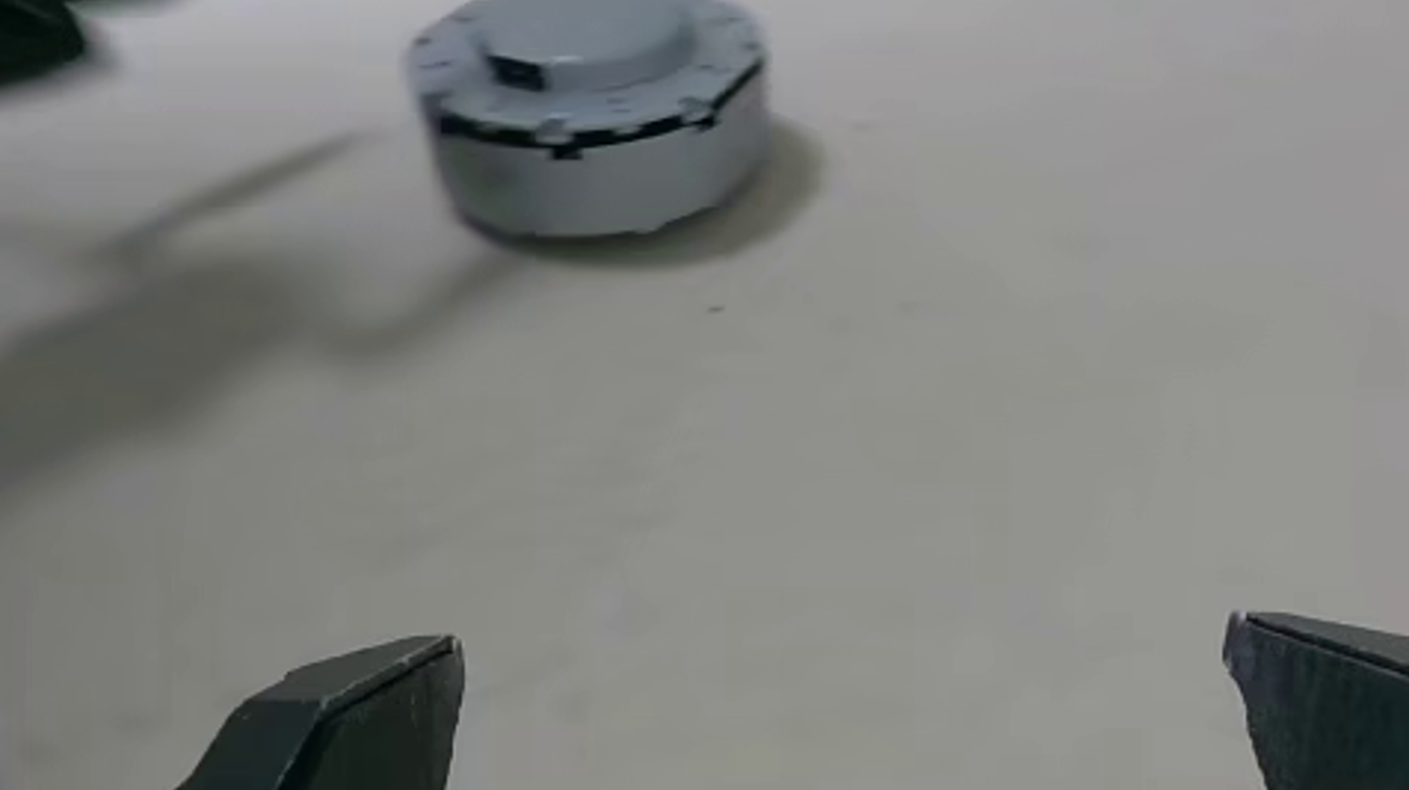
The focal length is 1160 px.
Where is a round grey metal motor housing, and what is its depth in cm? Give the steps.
Position in the image: (590, 96)
Opposite edges: (423, 111), (763, 94)
Size in the image = √((763 − 423)² + (111 − 94)²) = 340 px
Real size ≈ 8.2 cm
Distance from the camera = focal length × real size ÷ size in the image = 1160 × 8.2 ÷ 340 = 28.0 cm
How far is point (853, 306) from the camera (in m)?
0.28
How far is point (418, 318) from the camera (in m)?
0.28
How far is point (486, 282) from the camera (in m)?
0.29
